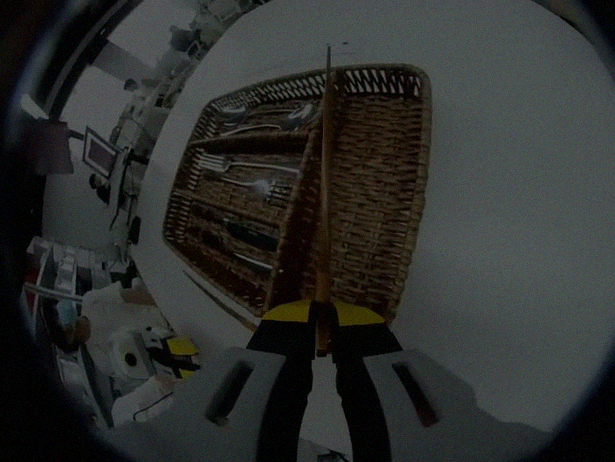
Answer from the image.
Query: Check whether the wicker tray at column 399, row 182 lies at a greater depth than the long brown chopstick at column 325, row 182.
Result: Yes
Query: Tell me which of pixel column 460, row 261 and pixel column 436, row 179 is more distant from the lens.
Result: Pixel column 436, row 179
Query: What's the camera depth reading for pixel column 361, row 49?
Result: Approximately 8.6 in
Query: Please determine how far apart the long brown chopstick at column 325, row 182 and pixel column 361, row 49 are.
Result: Approximately 9.7 in
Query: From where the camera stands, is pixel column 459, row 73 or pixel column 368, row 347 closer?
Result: Pixel column 368, row 347
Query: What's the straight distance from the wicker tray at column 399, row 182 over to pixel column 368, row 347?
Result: Approximately 5.4 in
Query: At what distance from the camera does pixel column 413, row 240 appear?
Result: Approximately 4.4 in
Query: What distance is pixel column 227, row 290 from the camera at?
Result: Approximately 6.8 in
